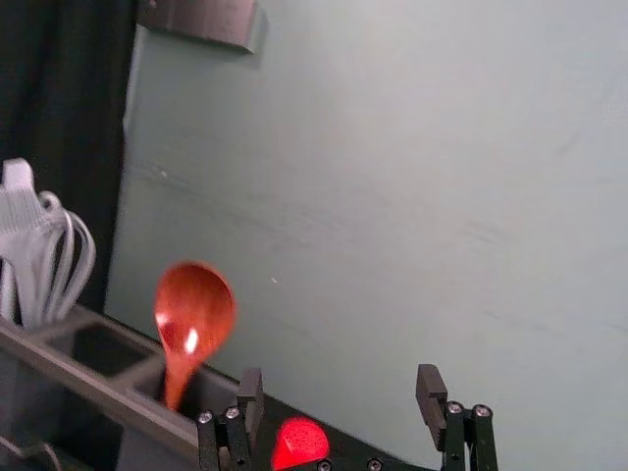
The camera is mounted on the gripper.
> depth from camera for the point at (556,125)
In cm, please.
63.1 centimetres.
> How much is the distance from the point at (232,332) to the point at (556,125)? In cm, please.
75.2 centimetres.
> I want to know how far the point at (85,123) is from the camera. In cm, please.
82.2 centimetres.
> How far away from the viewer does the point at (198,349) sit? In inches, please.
10.6 inches.
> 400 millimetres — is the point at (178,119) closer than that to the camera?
No.
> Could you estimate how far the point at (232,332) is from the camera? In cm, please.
87.7 centimetres.
